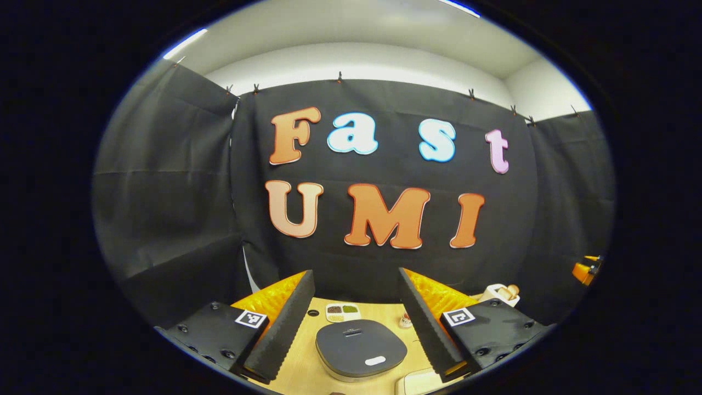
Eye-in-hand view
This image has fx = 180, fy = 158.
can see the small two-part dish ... Yes
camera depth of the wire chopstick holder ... Not visible
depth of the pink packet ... Pink packet not found
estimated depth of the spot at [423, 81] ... 72 centimeters
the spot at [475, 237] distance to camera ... 70 centimeters
